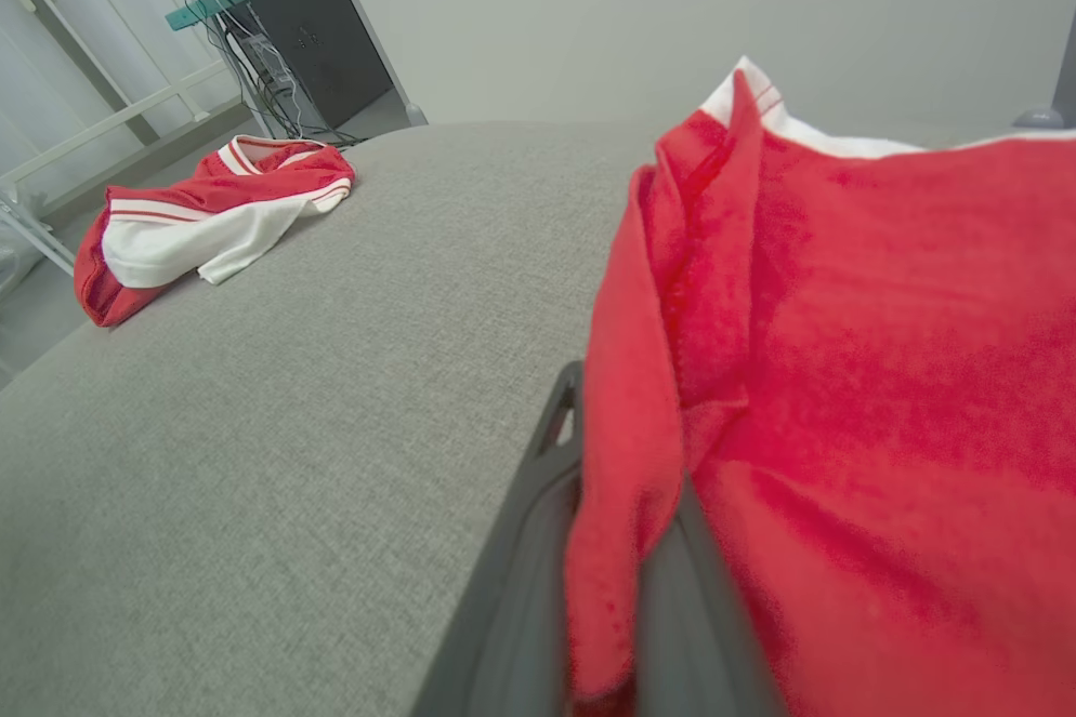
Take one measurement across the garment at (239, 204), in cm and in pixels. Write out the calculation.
True span ≈ 19.5 cm
Edge pixels: (74, 271), (346, 162)
Apparent span = sqrt((346 - 74)^2 + (271 - 162)^2) = 293 px
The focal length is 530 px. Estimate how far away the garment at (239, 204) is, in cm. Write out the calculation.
Depth = focal length * true span / apparent span = 530 * 19.5 / 293 = 35.3 cm
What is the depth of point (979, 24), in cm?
42.6
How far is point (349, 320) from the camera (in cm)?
24.9
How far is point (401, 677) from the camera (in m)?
0.129
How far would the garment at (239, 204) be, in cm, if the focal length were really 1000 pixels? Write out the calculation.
Depth = focal length * true span / apparent span = 1000 * 19.5 / 293 = 66.6 cm
